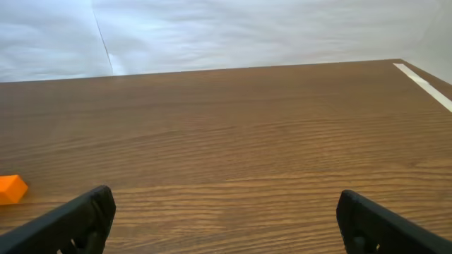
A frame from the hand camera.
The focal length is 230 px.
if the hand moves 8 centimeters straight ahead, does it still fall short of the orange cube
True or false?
True.

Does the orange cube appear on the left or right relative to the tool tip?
left

